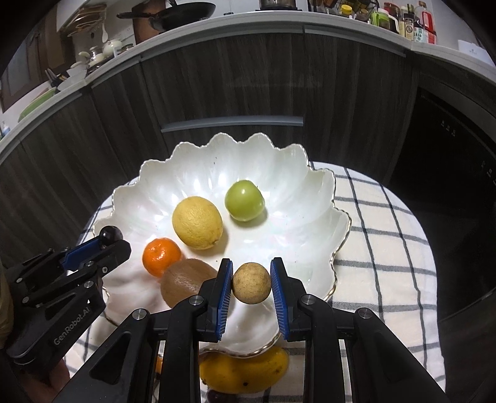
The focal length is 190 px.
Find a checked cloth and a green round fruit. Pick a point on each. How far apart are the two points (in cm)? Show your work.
Checked cloth: at (384, 235), depth ≈ 21.4 cm
Green round fruit: at (245, 200), depth ≈ 21.3 cm
Gap in the image plane ≈ 19.4 cm
Depth gap = 21.4 − 21.3 = 0.1 cm
Straight-line distance = √(gap in the image plane² + depth gap²) = √(19.4² + 0.1²) = 19.4 cm
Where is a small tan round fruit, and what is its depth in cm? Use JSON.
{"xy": [251, 286], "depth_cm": 10.1}
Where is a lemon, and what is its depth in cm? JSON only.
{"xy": [197, 223], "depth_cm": 18.9}
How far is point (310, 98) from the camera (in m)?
0.541
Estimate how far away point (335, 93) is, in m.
0.501
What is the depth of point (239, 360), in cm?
11.3
